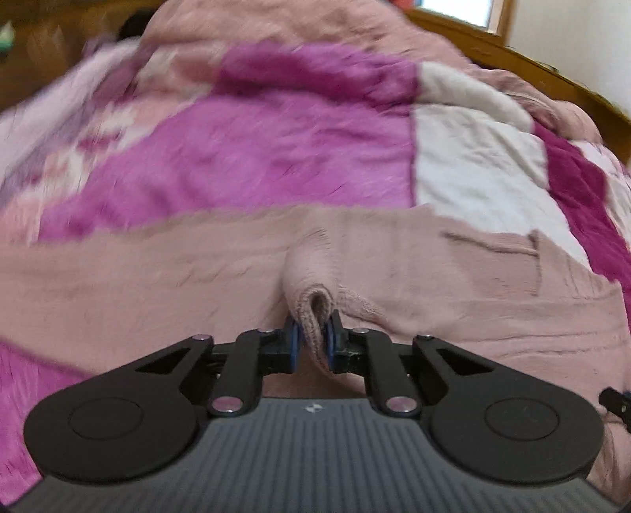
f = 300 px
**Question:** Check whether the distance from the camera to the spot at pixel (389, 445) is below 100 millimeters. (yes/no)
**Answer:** yes

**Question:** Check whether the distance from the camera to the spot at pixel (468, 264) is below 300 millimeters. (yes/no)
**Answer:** yes

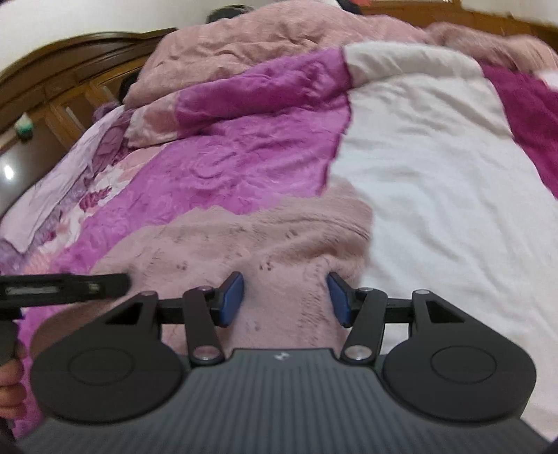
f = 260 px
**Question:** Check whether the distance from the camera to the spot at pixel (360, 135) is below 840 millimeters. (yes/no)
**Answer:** yes

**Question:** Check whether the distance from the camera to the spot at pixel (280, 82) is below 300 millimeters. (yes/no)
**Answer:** no

